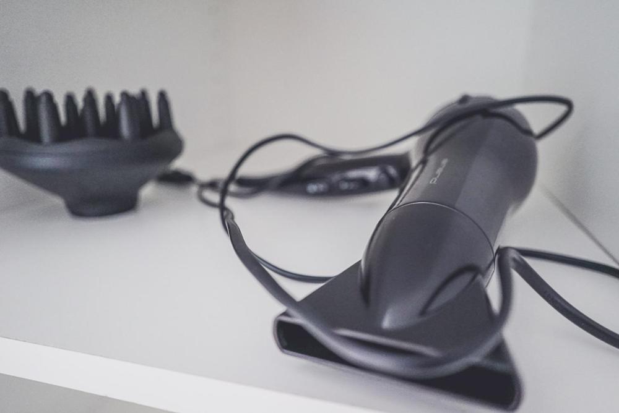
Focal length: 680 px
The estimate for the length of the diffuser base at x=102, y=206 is 5.8 cm.
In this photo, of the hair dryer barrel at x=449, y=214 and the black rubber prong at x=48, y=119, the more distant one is the black rubber prong.
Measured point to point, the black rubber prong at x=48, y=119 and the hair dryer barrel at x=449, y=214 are 31.3 cm apart.
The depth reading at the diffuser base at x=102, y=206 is 56.2 cm.
